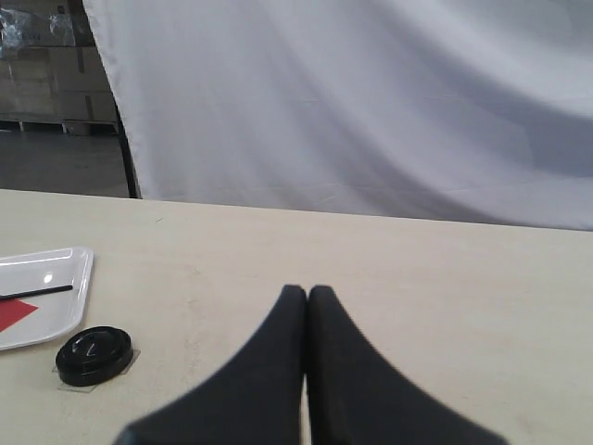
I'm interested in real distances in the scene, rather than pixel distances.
line length pixel (40, 166) to pixel (536, 188) = 286.8 cm
pixel (489, 419) z-depth = 35.9 cm
far object pixel (443, 362) vs pixel (40, 166) = pixel (40, 166)
measured depth of pixel (205, 393) = 6.7 cm
